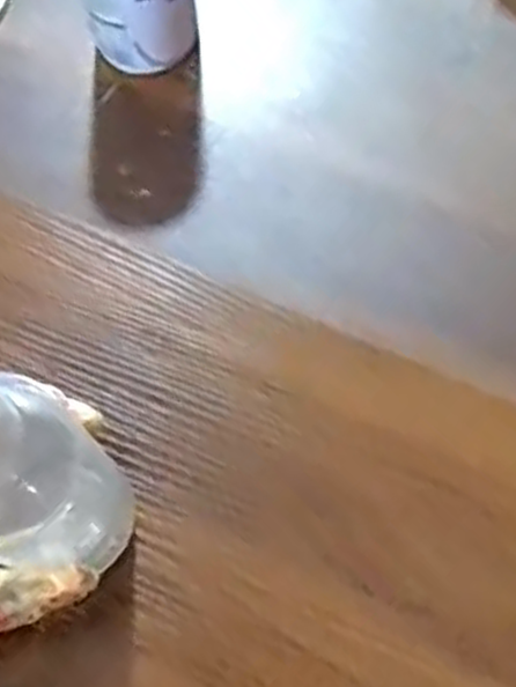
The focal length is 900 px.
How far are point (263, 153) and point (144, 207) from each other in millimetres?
76

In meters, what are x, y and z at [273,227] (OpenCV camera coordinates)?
(0.009, -0.065, 0.500)

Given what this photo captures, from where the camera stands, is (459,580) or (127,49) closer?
(459,580)

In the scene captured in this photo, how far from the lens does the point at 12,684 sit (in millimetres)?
413

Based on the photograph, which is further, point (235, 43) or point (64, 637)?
point (235, 43)

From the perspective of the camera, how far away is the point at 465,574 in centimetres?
43.1

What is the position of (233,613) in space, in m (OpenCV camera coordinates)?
(-0.012, 0.126, 0.429)

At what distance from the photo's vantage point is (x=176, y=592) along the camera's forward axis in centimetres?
43.1

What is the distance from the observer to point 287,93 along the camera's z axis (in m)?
0.53

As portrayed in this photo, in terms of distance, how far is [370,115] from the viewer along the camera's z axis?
0.52 metres

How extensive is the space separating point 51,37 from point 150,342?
0.725 feet

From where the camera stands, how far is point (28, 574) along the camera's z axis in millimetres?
372

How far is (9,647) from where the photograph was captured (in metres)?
0.42

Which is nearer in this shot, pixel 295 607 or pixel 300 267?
pixel 295 607

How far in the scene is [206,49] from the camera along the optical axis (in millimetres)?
541

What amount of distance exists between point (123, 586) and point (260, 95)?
0.29m

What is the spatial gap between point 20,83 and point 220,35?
5.11 inches

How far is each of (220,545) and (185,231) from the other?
6.73 inches

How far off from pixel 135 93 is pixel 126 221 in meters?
0.08

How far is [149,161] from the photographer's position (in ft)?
1.70

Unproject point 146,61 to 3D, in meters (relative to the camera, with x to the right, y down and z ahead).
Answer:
(-0.066, -0.167, 0.525)
